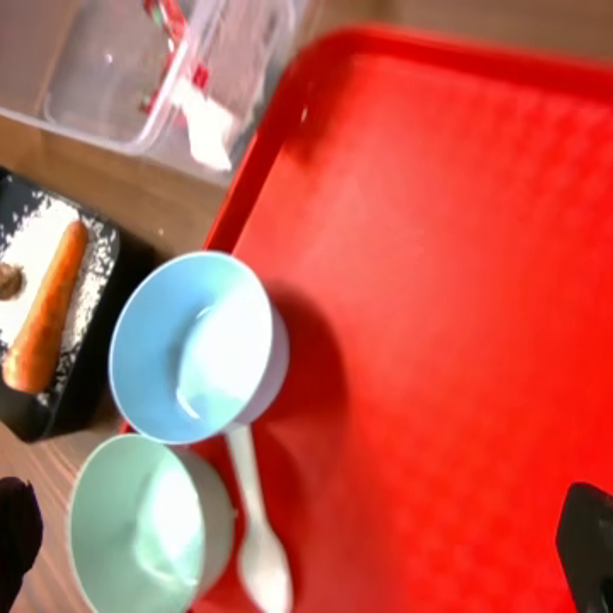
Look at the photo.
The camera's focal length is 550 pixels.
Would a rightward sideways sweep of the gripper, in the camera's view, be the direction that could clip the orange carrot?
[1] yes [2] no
2
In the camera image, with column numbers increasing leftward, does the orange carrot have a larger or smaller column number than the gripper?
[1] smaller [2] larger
2
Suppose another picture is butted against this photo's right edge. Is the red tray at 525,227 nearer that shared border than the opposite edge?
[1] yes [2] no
1
